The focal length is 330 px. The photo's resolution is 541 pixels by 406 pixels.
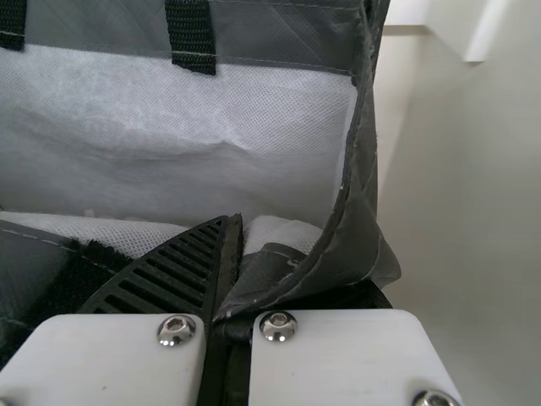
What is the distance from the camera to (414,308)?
0.956 feet

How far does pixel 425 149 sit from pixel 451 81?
5.7 centimetres

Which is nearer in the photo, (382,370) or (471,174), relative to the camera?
(382,370)

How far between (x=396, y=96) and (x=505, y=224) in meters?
0.145

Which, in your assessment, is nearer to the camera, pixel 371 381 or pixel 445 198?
pixel 371 381

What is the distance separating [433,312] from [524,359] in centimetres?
9.1

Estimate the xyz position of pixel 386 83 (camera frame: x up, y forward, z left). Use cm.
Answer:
(9.9, 27.5, -9.6)

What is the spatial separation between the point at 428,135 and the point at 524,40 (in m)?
0.099

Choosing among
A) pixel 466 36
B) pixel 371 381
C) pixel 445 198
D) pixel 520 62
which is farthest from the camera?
pixel 445 198

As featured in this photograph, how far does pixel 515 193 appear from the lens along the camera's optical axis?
168 millimetres

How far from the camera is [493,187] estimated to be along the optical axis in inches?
7.23

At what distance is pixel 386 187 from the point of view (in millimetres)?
341

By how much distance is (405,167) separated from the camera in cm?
29.5

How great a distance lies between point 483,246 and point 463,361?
0.085 metres

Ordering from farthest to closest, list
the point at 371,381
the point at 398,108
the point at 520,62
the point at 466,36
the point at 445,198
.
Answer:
the point at 398,108, the point at 445,198, the point at 466,36, the point at 520,62, the point at 371,381

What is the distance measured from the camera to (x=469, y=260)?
210mm

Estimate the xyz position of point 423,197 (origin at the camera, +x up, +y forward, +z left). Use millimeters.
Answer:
(4, 267, -123)

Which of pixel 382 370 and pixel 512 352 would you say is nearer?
pixel 382 370

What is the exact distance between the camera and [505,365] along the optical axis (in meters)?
0.182

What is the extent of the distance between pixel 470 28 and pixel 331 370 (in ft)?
0.671

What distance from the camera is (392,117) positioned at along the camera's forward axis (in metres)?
0.293

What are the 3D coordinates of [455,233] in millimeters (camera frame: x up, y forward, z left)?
(-21, 224, -125)

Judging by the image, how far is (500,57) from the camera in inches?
6.66
